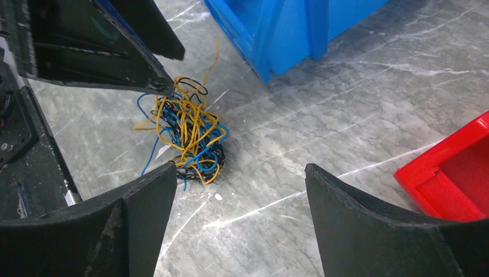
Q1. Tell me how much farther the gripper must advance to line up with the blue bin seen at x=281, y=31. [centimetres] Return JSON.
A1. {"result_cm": 11.5}

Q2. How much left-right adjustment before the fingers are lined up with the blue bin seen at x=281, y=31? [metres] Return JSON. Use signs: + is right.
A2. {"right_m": 0.031}

